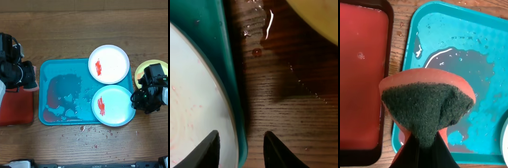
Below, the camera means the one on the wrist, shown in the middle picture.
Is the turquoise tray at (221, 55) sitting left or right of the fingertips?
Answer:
I'm going with left.
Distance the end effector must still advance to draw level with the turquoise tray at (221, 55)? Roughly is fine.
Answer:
Looks like 1 in.
